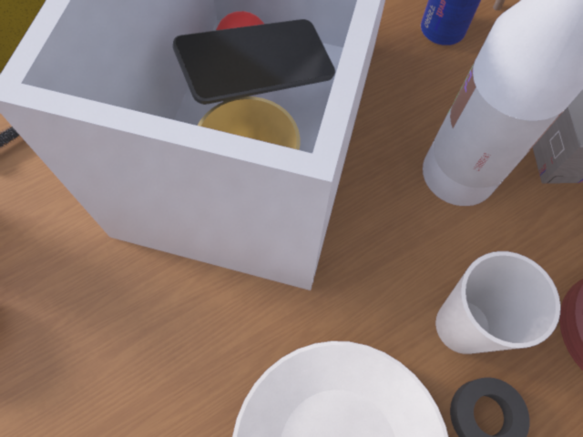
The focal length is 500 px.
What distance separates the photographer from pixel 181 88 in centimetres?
53.6

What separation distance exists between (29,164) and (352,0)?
0.370 meters

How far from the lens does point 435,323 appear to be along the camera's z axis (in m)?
0.459

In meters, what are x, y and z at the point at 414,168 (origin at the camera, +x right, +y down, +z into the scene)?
(0.128, -0.051, 0.521)

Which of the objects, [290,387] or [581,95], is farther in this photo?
[581,95]

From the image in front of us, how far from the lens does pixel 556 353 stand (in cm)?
45.0

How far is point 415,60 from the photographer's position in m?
0.577

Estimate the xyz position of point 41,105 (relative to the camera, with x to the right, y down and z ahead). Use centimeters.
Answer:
(-14.0, -6.4, 28.3)

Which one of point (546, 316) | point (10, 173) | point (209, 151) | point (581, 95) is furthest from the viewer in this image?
point (10, 173)

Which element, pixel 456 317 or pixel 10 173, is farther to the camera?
pixel 10 173

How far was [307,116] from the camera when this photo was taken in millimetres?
541

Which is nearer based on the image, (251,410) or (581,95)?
(251,410)

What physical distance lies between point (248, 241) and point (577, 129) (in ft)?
1.032

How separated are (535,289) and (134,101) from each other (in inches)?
14.16

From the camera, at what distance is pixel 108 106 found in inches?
11.14

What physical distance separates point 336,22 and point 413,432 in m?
0.414

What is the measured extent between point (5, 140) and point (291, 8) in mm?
327

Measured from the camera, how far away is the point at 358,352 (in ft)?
1.398

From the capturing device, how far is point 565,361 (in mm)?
447

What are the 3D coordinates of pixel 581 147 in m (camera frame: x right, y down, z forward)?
(0.259, -0.064, 0.450)

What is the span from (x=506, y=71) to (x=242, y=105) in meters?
0.216

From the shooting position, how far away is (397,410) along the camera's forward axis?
1.380ft

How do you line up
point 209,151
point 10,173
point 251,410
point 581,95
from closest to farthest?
point 209,151, point 251,410, point 581,95, point 10,173
